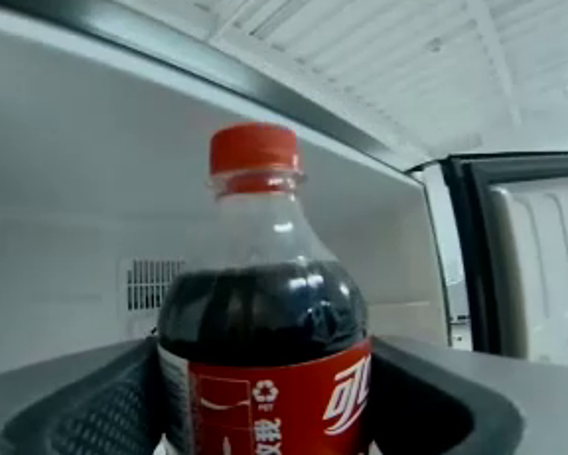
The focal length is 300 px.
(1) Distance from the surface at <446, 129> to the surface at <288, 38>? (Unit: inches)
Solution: 114.8 inches
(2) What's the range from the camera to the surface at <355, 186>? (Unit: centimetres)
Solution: 25.3 centimetres
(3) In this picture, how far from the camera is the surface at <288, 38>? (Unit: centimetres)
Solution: 193.7 centimetres
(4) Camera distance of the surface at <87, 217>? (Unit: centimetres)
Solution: 20.9 centimetres
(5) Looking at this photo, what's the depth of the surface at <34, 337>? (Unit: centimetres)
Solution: 18.5 centimetres
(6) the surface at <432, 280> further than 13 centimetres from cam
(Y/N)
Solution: Y
